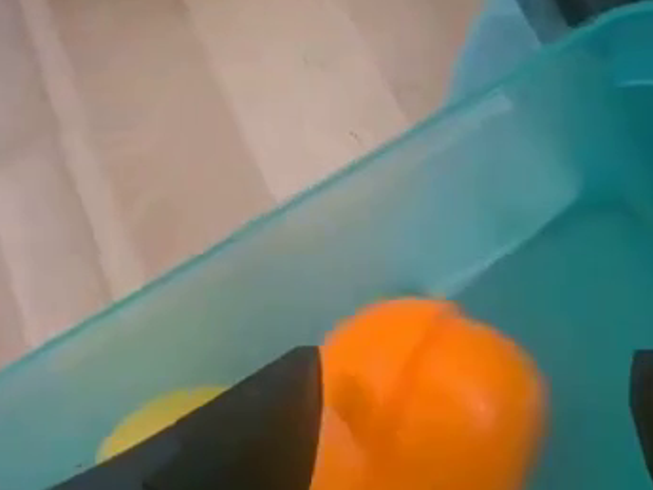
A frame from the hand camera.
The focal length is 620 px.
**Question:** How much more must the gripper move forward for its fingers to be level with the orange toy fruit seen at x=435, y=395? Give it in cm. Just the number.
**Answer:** 0.8

